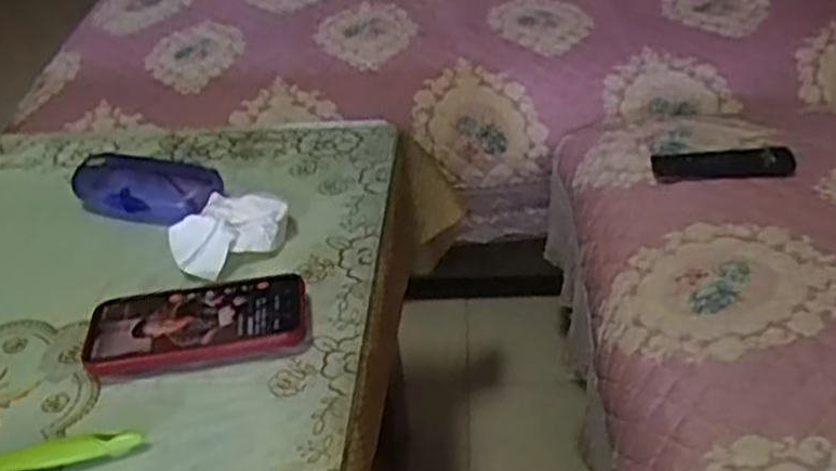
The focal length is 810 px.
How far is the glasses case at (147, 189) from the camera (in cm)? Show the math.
Endpoints: (72, 175), (223, 193)
Real size ~ 14.5 cm
Size in pixels = sqrt((223 - 72)**2 + (193 - 175)**2) = 152 px
Distance = focal length * real size / size in pixels = 810 * 14.5 / 152 = 77.3 cm
